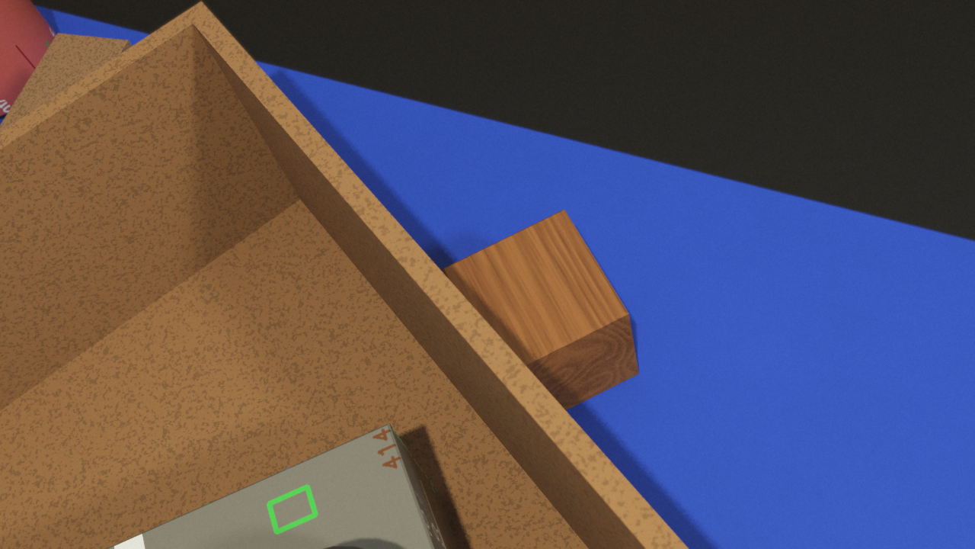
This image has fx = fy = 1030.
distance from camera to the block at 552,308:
37cm
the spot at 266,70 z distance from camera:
54cm
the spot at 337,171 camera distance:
34cm
